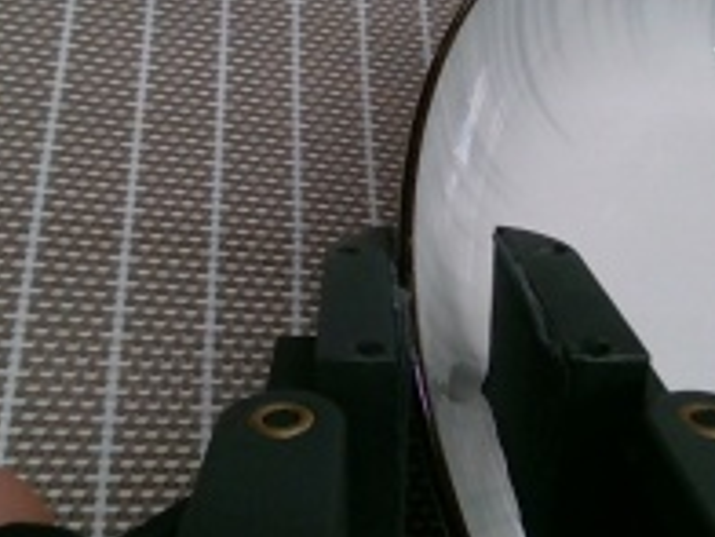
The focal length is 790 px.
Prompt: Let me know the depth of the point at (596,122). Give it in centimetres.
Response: 14.2 centimetres

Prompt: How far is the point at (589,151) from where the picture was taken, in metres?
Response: 0.139 metres

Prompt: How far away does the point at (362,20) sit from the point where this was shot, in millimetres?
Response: 149 millimetres

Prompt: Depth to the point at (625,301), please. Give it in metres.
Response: 0.127 metres

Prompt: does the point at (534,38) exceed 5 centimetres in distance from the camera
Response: yes

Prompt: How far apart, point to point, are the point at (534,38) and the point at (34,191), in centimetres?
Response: 8.1 centimetres

